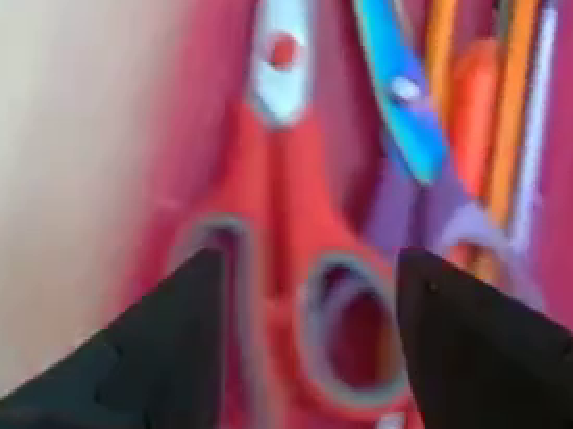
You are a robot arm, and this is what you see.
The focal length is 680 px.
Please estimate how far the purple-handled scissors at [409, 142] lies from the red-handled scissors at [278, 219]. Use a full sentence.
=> Measured point to point, the purple-handled scissors at [409, 142] and the red-handled scissors at [278, 219] are 4.8 cm apart.
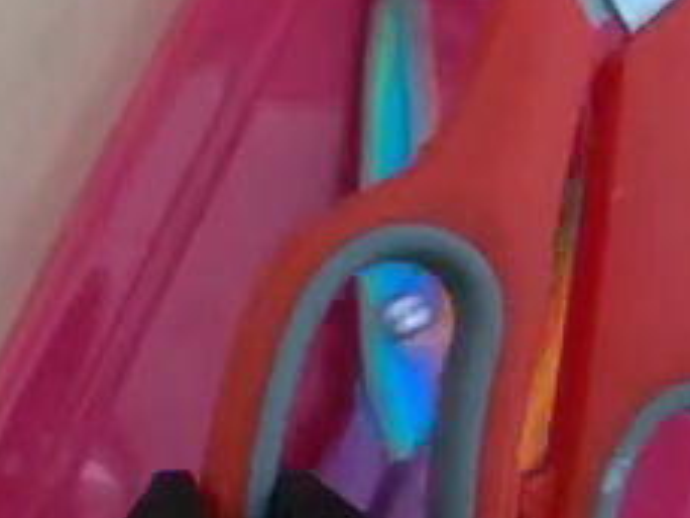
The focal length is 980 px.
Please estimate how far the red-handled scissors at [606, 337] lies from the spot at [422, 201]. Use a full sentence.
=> Measured point to point, the red-handled scissors at [606, 337] and the spot at [422, 201] are 2.4 cm apart.
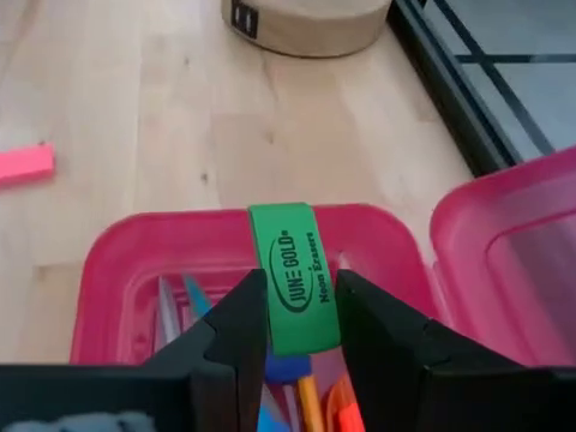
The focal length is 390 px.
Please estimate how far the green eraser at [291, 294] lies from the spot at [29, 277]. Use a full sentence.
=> Measured point to point, the green eraser at [291, 294] and the spot at [29, 277] are 14.5 cm apart.
